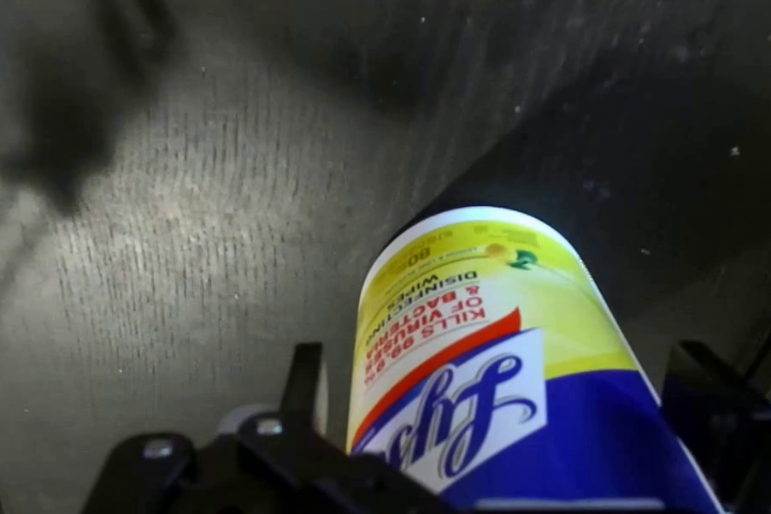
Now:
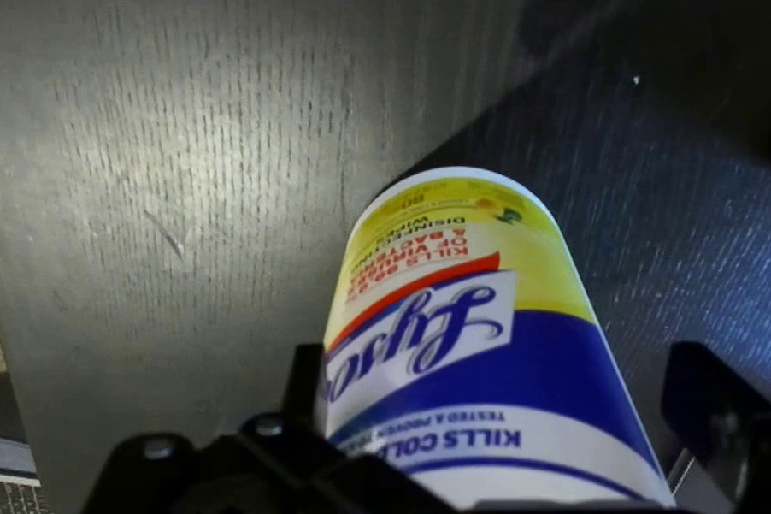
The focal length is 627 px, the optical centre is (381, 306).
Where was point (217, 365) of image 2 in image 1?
out of view
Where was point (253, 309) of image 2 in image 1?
out of view
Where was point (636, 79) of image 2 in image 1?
hidden
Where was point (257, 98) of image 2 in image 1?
hidden
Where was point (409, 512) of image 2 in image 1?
on the gripper
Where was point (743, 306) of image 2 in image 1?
out of view
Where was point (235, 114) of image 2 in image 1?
out of view
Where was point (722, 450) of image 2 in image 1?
on the gripper
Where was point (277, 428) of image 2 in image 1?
on the gripper
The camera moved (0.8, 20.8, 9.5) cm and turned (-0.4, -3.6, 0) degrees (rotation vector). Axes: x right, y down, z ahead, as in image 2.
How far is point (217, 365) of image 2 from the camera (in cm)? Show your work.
Same point in image 1: out of view, so can't triangulate
Estimated depth ≈ 35.3 cm
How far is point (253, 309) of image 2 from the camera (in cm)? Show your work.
Same point in image 1: out of view, so can't triangulate
Estimated depth ≈ 33.1 cm
